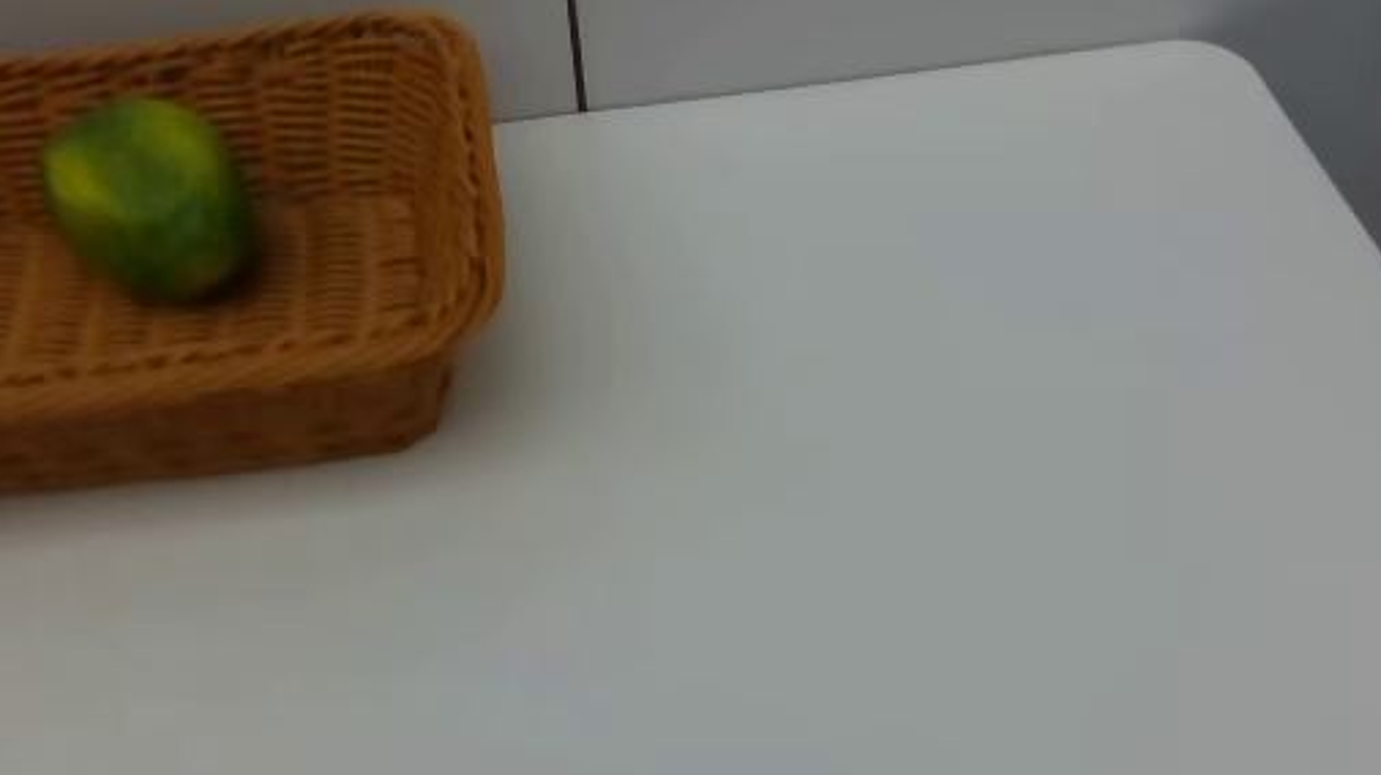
### Give me the width of the green fruit at (143, 197), please. No need to be exact. Spell it out.
Sixty-three millimetres.

### Depth reading at the tan basket at (137, 410)? No need to be exact. Spell it out.
Four hundred eighty millimetres.

